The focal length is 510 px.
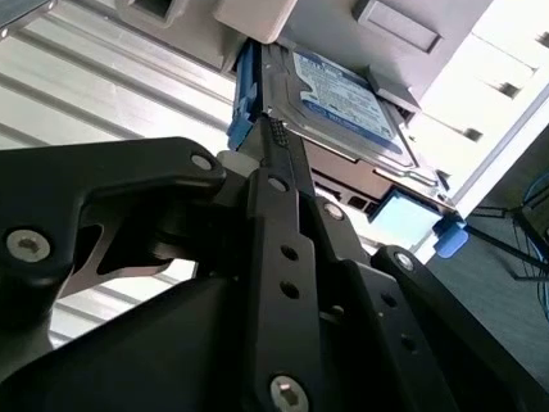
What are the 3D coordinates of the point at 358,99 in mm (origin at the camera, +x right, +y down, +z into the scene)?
(48, -62, 296)

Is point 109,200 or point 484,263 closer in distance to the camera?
point 109,200

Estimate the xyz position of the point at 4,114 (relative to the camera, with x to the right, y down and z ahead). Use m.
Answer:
(-0.204, -0.069, 0.364)

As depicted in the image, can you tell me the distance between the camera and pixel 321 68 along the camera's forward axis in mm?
309

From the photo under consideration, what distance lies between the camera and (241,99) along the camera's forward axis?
23.8cm

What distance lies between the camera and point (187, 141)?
0.12 meters

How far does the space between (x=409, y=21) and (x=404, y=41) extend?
1.3 cm

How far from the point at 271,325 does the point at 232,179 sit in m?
0.06

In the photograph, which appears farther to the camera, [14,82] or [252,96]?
[14,82]

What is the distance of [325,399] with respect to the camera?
0.07m

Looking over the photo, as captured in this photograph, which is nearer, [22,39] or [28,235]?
[28,235]

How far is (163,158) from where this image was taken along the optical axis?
109mm

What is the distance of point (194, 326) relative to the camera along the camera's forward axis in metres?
0.08

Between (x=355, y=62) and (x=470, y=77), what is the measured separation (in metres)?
0.09

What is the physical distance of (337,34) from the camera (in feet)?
1.09

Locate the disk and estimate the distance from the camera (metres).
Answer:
(340, 103), 0.271 metres

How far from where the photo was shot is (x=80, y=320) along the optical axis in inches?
18.84

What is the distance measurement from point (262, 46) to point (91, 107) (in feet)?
0.49
